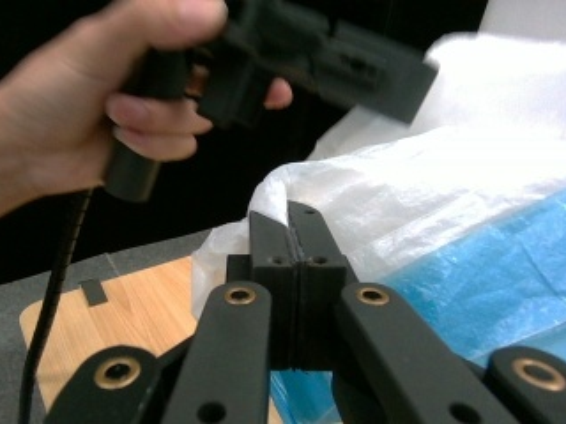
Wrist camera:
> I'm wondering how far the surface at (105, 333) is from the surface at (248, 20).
14.3 in
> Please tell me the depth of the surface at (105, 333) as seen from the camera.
15.1 in
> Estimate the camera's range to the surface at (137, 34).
5.7 in
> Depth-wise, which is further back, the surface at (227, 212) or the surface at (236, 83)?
The surface at (227, 212)
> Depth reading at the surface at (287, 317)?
3.3 in
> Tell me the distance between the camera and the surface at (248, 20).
5.1 in
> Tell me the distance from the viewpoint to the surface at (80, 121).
6.9 in
